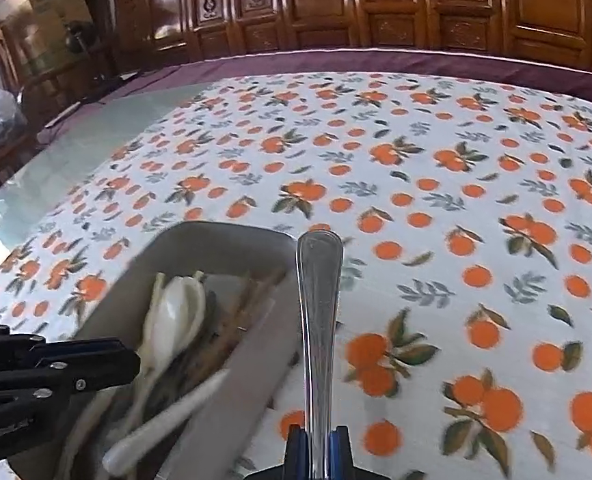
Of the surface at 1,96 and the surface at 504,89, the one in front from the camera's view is the surface at 504,89.
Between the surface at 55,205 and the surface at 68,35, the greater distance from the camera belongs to the surface at 68,35.
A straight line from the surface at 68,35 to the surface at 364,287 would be 193.3 centimeters long.
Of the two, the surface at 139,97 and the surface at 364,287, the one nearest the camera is the surface at 364,287.
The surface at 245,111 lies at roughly 62.0 centimeters from the camera.
